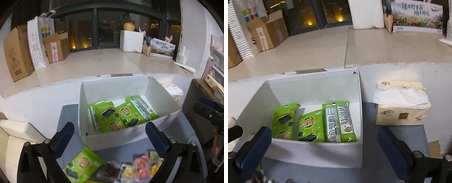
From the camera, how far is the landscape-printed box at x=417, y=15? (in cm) 43.6 centimetres.
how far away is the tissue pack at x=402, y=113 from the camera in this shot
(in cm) 27.0 centimetres.
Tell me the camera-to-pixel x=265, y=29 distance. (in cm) 56.0 centimetres.
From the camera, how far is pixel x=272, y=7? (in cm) 68.1 centimetres.
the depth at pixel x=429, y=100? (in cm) 34.8 centimetres.
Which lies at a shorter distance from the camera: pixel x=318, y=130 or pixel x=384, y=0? Pixel x=318, y=130.
